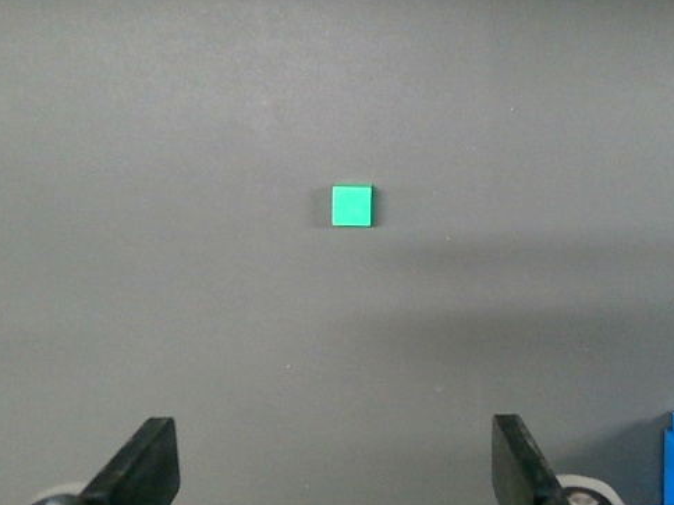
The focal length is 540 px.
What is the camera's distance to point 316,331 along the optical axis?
21.55 inches

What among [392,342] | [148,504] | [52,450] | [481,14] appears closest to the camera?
[148,504]

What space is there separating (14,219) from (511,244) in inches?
19.11

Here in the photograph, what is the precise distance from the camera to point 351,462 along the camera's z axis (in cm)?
57.5

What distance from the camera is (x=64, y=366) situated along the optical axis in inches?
22.54

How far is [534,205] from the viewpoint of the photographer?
0.506 metres

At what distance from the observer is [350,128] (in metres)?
0.504

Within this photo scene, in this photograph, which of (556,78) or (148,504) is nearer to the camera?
(148,504)

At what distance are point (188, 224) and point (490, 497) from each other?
1.404ft

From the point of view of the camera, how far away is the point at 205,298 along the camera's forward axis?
0.548 metres

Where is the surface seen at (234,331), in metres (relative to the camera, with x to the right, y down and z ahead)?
(-0.103, 0.080, 0.553)

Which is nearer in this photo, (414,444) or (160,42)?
(160,42)

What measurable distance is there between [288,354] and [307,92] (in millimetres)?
258

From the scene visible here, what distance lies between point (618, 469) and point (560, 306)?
7.77 inches

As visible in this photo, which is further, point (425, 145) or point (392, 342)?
point (392, 342)

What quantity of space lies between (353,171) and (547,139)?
0.186 metres

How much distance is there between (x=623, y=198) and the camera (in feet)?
1.639

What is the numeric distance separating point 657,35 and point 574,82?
0.084m

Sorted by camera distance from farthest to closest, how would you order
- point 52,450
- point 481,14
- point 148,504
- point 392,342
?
point 52,450 > point 392,342 > point 481,14 > point 148,504

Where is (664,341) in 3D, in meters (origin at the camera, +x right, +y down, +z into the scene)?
(0.332, 0.091, 0.525)

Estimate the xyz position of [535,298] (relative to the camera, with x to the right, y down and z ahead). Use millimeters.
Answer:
(197, 46, 525)

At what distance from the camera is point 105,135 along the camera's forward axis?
0.521 meters

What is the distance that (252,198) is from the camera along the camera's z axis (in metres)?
0.524
